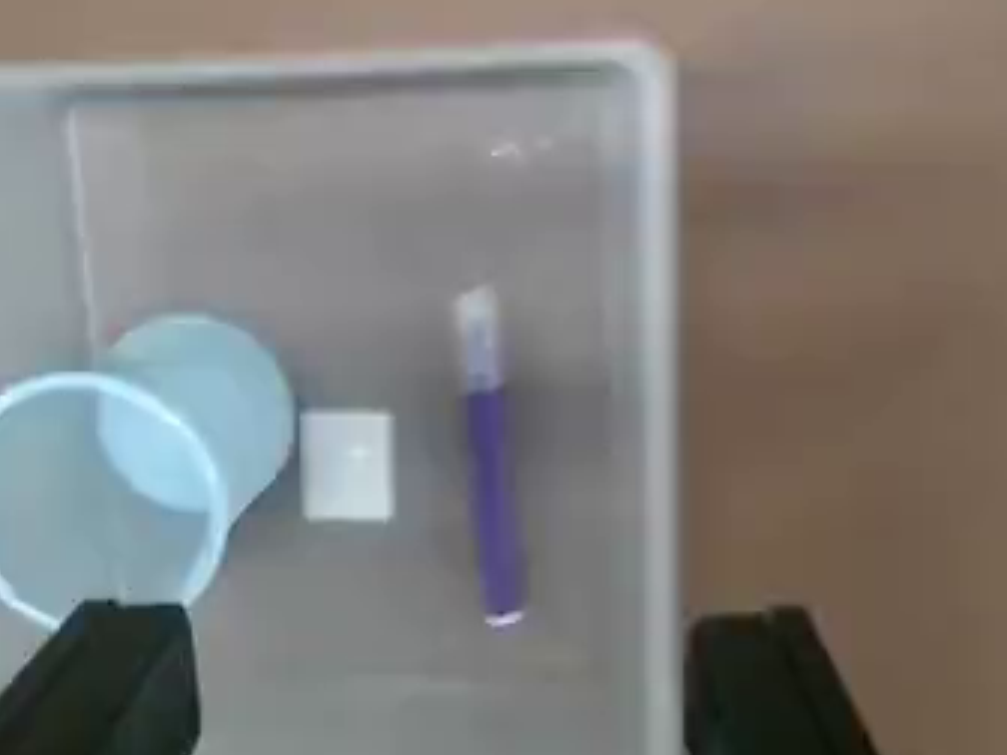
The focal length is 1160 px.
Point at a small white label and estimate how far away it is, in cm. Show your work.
Position in the image: (343, 465)
Opposite edges: (347, 411), (347, 522)
Apparent span = 522 - 411 = 111 px
Real span ~ 4.6 cm
Depth = focal length * real span / apparent span = 1160 * 4.6 / 111 = 48.1 cm
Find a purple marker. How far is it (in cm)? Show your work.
Position in the image: (490, 489)
Opposite edges: (472, 289), (507, 625)
Apparent span = sqrt((507 - 472)**2 + (625 - 289)**2) = 338 px
Real span ~ 13.8 cm
Depth = focal length * real span / apparent span = 1160 * 13.8 / 338 = 47.4 cm
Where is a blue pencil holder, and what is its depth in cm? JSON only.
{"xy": [97, 477], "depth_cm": 47.0}
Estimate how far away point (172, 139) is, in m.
0.444
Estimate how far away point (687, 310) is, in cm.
44.5
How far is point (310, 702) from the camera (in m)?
0.485
